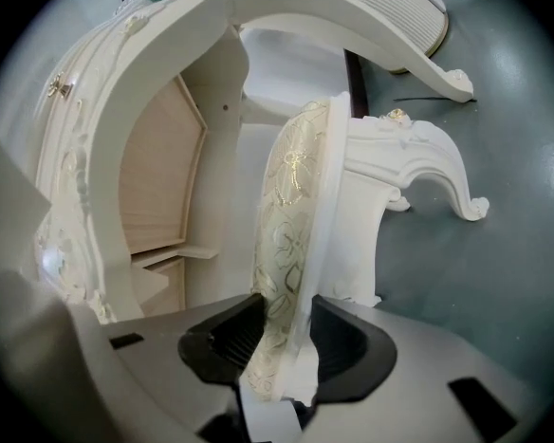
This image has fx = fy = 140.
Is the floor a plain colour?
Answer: Yes, it's plain grey.
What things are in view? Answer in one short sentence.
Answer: There is ornate white furniture with curved legs, a patterned padded piece, a grey floor and a gripper with black fingers.
Quick one: the spot at (208, 211) or the stool at (298, 193), which is farther out from the camera?
Answer: The spot at (208, 211) is the more distant one.
depth from camera for the spot at (284, 266)
Give it in cm.
Answer: 9.3 cm or so.
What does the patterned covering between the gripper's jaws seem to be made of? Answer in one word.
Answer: Fabric
